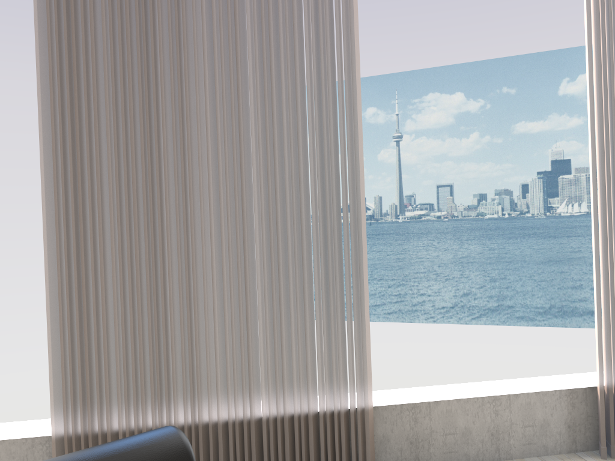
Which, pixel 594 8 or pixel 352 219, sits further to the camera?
pixel 594 8

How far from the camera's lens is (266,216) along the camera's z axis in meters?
1.91

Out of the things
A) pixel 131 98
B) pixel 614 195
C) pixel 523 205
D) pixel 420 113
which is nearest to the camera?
pixel 131 98

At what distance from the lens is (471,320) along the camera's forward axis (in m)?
29.9

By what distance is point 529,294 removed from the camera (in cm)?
2881

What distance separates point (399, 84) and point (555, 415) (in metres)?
30.8

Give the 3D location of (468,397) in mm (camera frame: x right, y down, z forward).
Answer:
(634, 658, 2094)

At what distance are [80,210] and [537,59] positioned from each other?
31001mm

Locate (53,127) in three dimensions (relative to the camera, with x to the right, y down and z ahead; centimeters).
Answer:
(-85, -35, 179)

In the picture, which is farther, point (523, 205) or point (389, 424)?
point (523, 205)

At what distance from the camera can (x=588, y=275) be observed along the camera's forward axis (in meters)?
27.7

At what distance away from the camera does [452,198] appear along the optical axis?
30.2m

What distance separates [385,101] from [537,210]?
34.7 ft

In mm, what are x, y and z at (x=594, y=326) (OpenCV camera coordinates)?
(14916, 5014, 27702)

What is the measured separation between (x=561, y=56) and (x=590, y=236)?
9545mm

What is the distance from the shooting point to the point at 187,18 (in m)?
1.86

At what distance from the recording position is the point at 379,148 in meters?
31.7

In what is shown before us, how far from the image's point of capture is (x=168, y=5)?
1.85m

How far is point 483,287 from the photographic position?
29.7m

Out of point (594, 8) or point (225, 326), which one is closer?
point (225, 326)

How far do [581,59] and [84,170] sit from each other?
31105mm

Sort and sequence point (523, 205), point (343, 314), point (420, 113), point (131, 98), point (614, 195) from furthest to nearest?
point (420, 113), point (523, 205), point (614, 195), point (343, 314), point (131, 98)

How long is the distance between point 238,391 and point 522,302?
1172 inches
